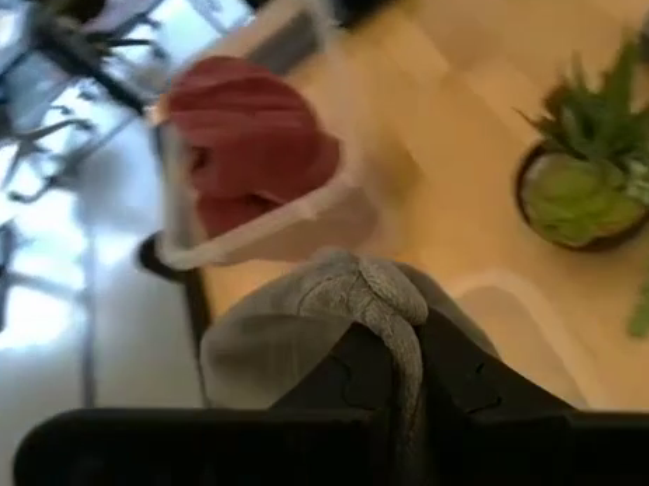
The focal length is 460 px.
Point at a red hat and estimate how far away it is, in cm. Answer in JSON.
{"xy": [246, 136], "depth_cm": 34.5}
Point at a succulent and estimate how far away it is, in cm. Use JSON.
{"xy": [597, 192], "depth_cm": 30.0}
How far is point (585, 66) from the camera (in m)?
0.428
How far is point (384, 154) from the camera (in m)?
0.501
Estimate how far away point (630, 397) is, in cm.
31.0
